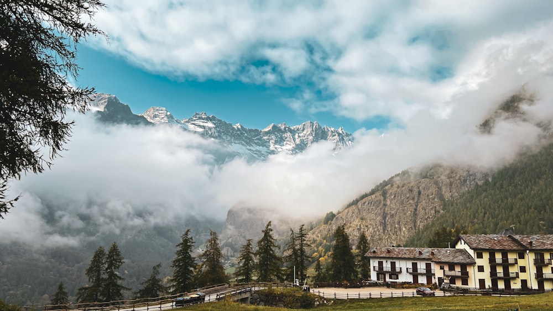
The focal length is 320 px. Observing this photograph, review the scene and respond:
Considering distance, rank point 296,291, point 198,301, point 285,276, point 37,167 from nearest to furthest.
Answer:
1. point 37,167
2. point 198,301
3. point 296,291
4. point 285,276

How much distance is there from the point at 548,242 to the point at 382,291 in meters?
41.1

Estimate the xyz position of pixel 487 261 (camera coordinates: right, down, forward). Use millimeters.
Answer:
(47908, 23985, 73312)

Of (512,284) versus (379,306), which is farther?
(512,284)

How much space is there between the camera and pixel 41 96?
36.8ft

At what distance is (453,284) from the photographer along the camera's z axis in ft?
244

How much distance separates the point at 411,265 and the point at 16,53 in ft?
282

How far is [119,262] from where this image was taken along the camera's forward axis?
6381 cm

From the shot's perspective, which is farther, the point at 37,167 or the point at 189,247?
the point at 189,247

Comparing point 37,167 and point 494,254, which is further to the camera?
point 494,254

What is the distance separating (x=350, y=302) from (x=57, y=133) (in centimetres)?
4918

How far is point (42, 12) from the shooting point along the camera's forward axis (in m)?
12.0

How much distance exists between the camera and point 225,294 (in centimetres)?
5016

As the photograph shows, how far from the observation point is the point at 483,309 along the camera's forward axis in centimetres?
3139

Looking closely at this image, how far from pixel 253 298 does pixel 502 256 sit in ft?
188

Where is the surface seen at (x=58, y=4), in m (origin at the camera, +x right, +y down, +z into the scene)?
(-8.07, -5.60, 11.94)

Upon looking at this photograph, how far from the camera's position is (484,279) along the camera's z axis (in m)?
72.4

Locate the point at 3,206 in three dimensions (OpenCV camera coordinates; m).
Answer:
(-10.20, 1.92, 12.04)

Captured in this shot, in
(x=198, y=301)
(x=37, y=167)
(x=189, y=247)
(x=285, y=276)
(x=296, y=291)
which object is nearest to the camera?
(x=37, y=167)

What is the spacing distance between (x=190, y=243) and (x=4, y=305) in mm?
58005

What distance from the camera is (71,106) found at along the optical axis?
42.3 feet

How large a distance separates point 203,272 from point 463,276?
58.8 metres

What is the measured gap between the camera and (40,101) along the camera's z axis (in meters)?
11.7
